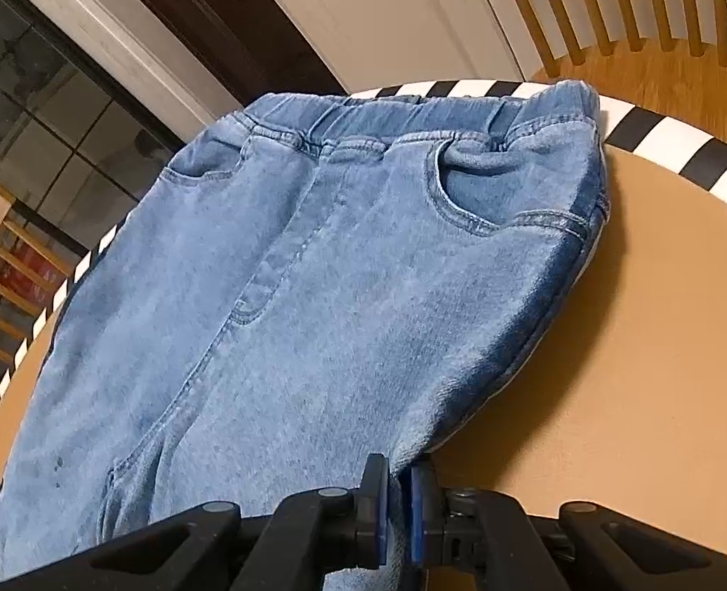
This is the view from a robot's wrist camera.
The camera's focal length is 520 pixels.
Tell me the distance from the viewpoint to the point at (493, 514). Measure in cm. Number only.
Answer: 8.4
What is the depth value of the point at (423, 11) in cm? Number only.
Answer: 96.0
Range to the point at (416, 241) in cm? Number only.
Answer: 20.2
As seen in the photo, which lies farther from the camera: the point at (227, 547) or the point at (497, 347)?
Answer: point at (497, 347)
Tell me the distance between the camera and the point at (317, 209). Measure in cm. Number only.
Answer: 27.9
